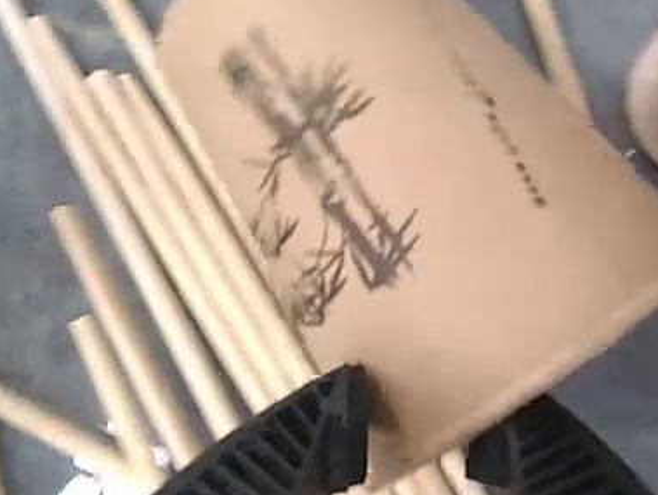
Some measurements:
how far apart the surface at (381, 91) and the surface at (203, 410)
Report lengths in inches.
3.8 inches
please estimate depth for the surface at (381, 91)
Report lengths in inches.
5.2 inches
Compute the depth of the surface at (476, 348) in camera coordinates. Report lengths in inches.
4.5 inches
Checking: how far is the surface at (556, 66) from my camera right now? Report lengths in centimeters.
18.2 centimeters
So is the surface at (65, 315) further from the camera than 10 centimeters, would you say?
yes
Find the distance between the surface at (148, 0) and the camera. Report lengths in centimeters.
20.4 centimeters
